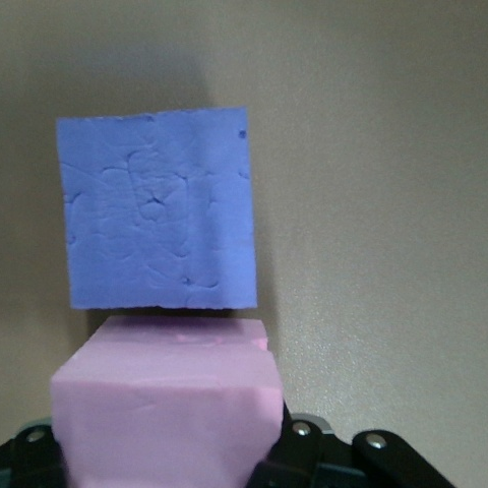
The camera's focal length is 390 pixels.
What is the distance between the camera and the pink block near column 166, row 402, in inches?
around 4.1 in
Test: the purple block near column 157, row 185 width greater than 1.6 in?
yes
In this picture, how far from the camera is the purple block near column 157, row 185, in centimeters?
around 12.1 cm
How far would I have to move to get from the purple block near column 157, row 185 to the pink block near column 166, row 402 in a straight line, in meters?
around 0.062 m
